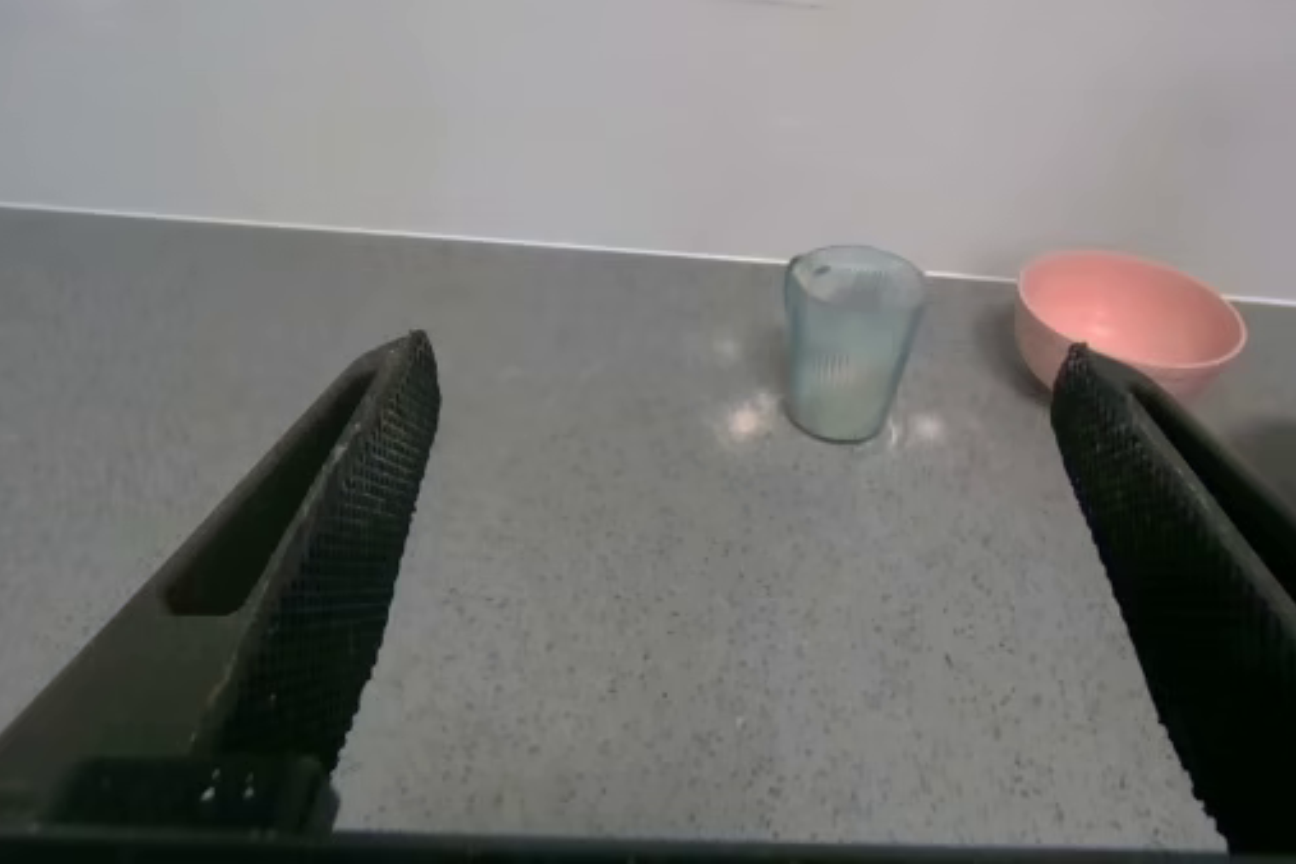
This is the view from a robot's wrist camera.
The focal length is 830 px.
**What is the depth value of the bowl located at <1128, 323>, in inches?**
Approx. 24.0 in

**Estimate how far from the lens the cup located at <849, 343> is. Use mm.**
Approx. 513 mm

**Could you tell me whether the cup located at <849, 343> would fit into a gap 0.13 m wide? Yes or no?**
Yes

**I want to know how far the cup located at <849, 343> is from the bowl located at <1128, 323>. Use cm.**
Approx. 24.8 cm

